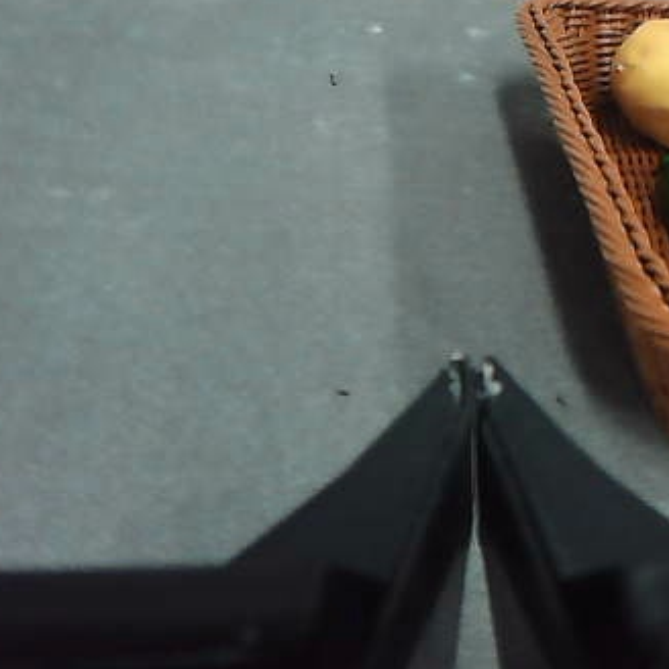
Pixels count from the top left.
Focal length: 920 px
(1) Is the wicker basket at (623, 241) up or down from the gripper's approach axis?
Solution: down
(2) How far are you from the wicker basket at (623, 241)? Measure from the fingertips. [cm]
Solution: 16.3
